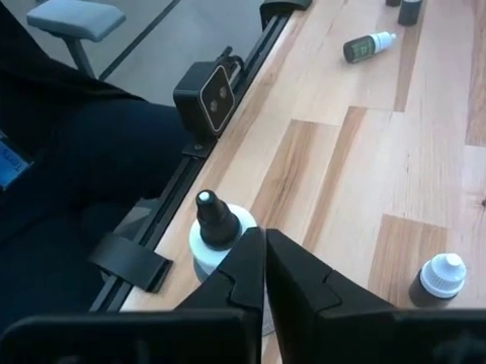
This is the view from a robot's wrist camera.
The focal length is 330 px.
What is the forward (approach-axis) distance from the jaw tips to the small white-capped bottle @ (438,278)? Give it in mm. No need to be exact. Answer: 32
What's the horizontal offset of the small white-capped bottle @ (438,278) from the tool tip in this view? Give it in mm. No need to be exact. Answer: right: 87
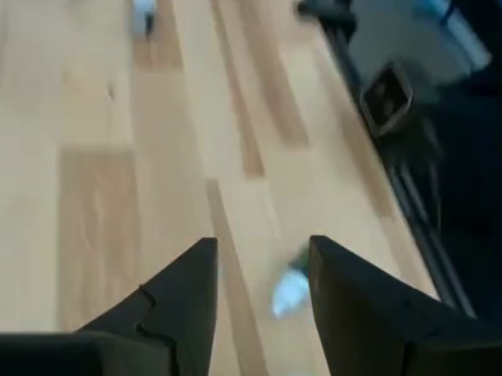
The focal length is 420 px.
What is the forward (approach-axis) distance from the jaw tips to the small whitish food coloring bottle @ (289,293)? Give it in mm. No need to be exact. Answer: 100
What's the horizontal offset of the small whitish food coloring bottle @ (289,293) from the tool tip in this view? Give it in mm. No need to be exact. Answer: right: 23
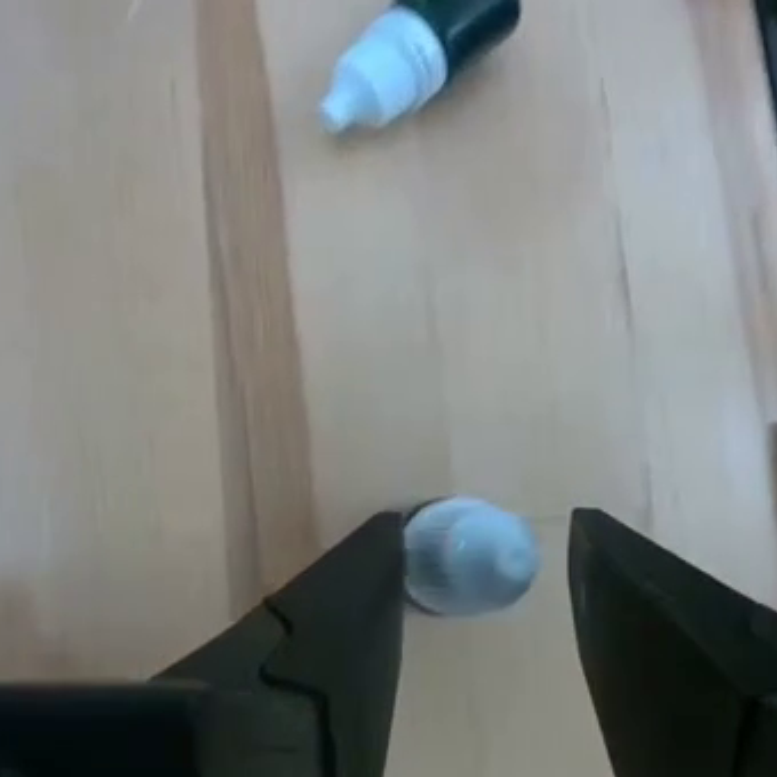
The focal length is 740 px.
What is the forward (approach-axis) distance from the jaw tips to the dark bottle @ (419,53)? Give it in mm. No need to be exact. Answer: 58
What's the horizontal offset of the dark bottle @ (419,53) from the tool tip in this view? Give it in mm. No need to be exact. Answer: left: 11
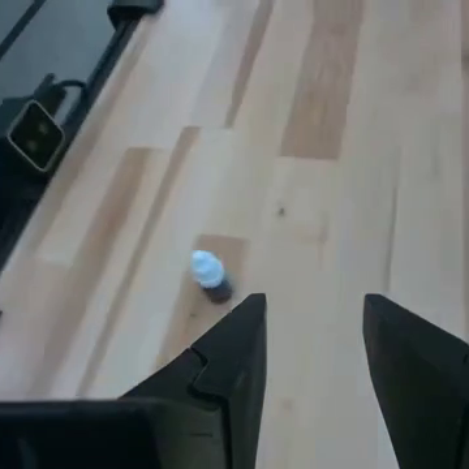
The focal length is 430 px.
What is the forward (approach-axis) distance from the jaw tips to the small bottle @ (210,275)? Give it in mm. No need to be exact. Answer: 126
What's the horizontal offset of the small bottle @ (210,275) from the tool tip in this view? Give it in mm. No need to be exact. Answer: left: 48
